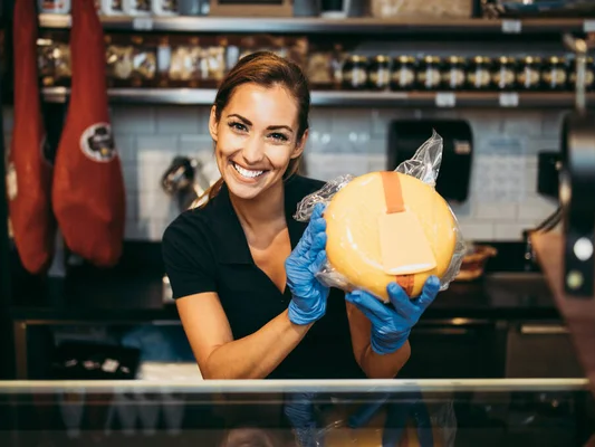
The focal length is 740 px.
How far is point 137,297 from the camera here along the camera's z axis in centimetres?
302

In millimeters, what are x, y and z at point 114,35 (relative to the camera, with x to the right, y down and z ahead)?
(-797, -818, 3200)

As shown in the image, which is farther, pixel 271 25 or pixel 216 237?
pixel 271 25

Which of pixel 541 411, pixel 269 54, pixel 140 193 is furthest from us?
pixel 140 193

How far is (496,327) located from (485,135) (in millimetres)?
1090

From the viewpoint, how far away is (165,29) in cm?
308

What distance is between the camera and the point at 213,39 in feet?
10.5

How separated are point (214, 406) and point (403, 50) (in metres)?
2.74

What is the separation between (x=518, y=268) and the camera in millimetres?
3541

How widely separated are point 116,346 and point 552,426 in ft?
7.46

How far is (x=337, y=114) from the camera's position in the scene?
3555 mm

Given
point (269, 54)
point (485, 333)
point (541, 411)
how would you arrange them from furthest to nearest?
1. point (485, 333)
2. point (269, 54)
3. point (541, 411)

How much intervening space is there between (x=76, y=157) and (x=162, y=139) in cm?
64

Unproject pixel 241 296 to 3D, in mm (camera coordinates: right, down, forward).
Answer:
(-128, 168, 1688)

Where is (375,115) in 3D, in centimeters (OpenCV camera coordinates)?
(38, -52, 356)

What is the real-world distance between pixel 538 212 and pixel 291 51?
1.46m

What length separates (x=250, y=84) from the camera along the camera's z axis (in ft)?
5.10

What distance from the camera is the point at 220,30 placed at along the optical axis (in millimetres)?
3145

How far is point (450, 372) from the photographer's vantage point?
2.94 metres

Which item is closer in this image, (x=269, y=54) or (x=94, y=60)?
(x=269, y=54)

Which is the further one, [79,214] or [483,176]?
[483,176]

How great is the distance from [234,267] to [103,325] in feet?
4.52

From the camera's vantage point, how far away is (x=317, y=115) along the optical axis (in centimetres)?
355
